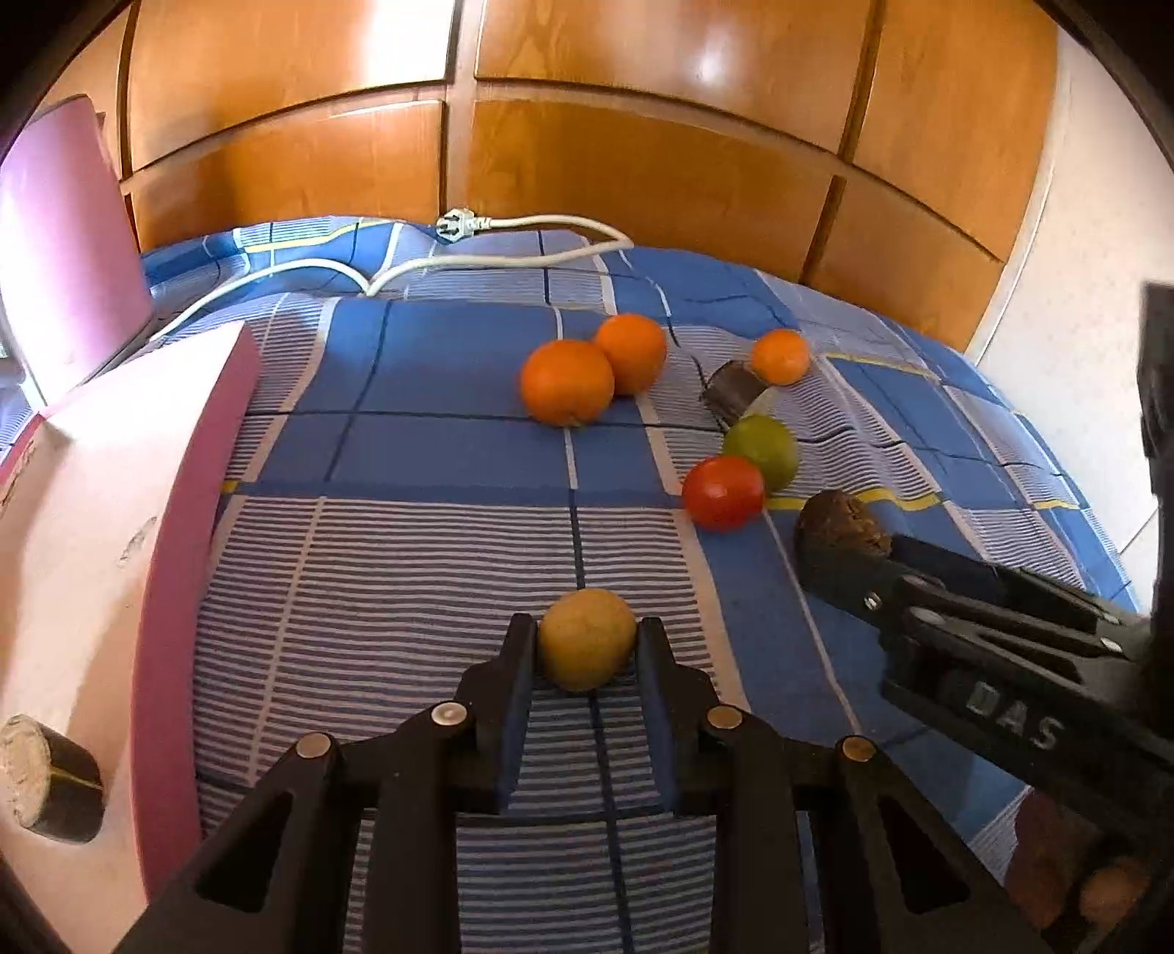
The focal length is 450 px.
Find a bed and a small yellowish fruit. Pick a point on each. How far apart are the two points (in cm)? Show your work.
Bed: pixel (441, 426), depth ≈ 18.0 cm
Small yellowish fruit: pixel (588, 639), depth ≈ 10.6 cm
Offset across the image ≈ 9.0 cm
Depth offset = 18.0 − 10.6 = 7.4 cm
Total distance = √(offset across the image² + depth offset²) = √(9.0² + 7.4²) = 11.7 cm
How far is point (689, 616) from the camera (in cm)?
13.6
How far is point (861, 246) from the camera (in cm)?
38.6
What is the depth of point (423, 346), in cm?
21.2
